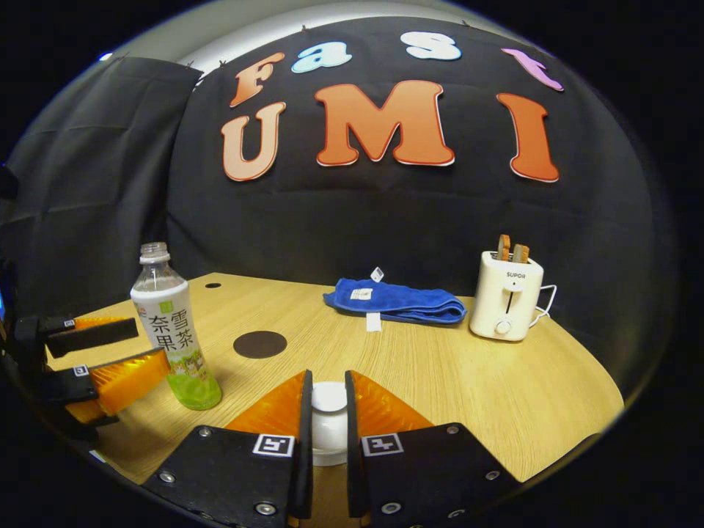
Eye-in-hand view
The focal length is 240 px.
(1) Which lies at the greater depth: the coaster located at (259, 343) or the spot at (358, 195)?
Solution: spot at (358, 195)
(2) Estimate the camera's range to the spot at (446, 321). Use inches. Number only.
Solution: 16.7
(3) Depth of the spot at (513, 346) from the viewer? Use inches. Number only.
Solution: 12.7
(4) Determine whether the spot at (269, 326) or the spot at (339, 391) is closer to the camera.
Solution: spot at (339, 391)
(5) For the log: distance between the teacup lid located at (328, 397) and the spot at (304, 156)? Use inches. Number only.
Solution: 25.9
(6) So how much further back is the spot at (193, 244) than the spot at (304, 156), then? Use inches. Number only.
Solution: 9.6
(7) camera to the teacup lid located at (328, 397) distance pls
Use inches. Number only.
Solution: 4.5
